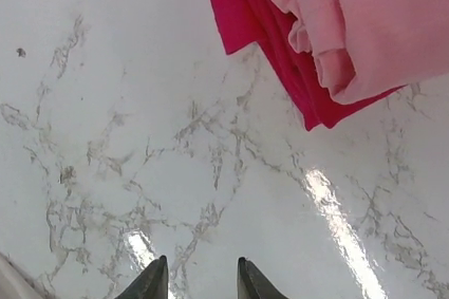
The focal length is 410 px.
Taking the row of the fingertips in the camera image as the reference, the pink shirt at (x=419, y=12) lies above it.
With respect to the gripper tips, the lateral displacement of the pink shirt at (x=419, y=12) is 3 inches to the right.
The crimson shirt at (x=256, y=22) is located 6 inches from the end effector's fingertips.
